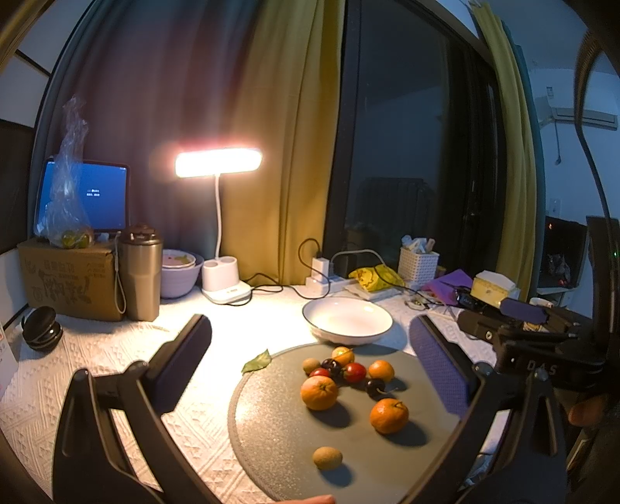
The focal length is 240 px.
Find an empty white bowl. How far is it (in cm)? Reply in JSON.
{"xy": [347, 320], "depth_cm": 46.3}
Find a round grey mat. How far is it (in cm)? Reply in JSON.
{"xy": [271, 434], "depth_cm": 19.3}
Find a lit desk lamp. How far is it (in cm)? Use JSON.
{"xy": [219, 165], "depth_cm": 37.4}
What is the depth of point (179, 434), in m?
0.16
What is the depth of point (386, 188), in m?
0.81
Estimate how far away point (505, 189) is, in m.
0.83
